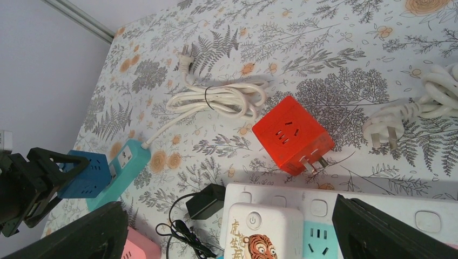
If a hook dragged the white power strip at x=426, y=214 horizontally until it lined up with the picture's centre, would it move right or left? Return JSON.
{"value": "left"}
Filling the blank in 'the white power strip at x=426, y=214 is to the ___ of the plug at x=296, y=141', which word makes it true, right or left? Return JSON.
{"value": "right"}
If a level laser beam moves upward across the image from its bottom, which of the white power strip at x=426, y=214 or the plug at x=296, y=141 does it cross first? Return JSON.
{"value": "the white power strip"}
